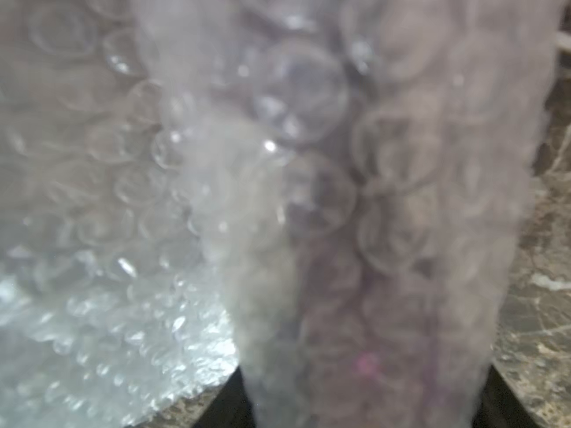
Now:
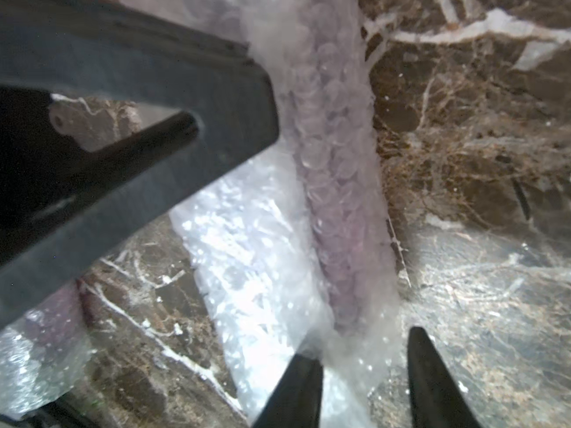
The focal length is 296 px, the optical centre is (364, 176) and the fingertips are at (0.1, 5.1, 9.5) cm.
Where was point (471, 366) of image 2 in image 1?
[547, 414]
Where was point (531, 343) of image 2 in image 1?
out of view
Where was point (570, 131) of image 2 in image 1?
out of view
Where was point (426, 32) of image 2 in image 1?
out of view
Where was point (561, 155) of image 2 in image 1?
out of view
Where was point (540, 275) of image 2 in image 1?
out of view
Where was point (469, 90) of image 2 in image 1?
out of view
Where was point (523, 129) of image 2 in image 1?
out of view
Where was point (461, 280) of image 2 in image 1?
[559, 339]
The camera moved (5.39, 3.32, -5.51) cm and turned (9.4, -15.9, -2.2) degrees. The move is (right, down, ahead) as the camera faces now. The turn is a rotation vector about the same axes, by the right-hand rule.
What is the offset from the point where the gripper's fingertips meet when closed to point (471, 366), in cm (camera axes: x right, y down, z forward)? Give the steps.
In image 1: (547, 414)
Lens distortion: small
Corrected for the turn = (547, 414) rotated by (-9.4, 15.9, 2.2) degrees = (734, 615)
Parallax in x = 734 - 471 = 263 px
Pixels from centre = 734 - 364 = 370 px
Depth = (focal length · move right - pixels from centre · move ahead) / parallax = (296 · 5.39 - 370 · (-5.51)) / 263 = (1595.44 - (-2038.7)) / 263 = 3634.14 / 263 = 13.8 cm
Right of the camera ≈ 5.0 cm
Down from the camera ≈ 8.3 cm
From the fingertips = (right, down, depth) - fingertips = (5.0, 8.3, 13.8) - (0.1, 5.1, 9.5) = (4.9, 3.2, 4.3) cm
Between the fingers? no
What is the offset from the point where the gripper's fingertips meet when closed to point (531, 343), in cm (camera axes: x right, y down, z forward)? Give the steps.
In image 1: out of view, so can't triangulate
Depth by eye ≈ 12.6 cm
Right of the camera ≈ 7.1 cm
Down from the camera ≈ 6.6 cm
From the fingertips = (right, down, depth) - fingertips = (7.1, 6.6, 12.6) - (0.1, 5.1, 9.5) = (7.0, 1.5, 3.1) cm
Between the fingers? no
